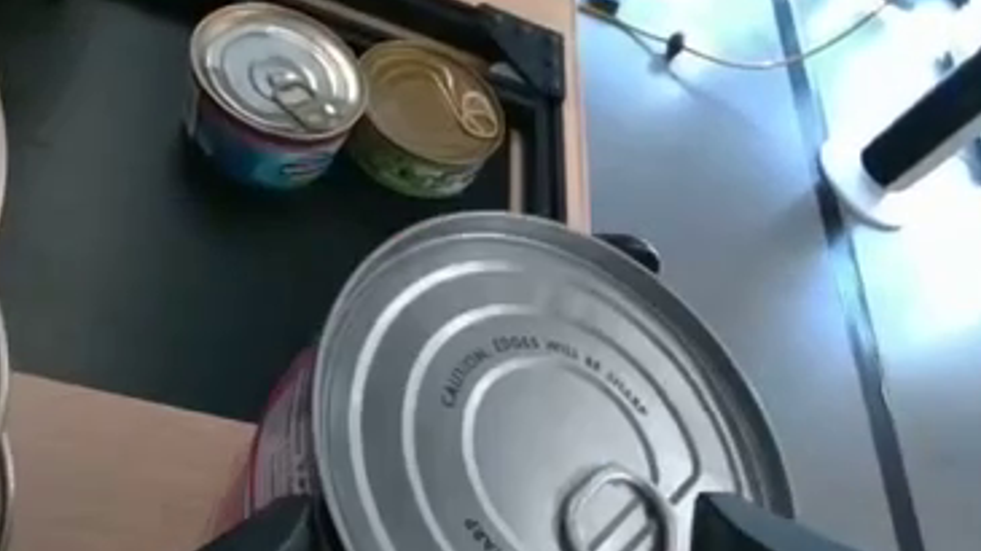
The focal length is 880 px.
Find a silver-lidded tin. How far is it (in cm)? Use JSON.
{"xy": [278, 87], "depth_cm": 42.0}
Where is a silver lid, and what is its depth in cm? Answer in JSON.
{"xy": [536, 409], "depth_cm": 13.5}
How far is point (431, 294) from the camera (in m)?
0.136
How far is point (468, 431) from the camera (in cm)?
12.8
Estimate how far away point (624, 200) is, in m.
1.904
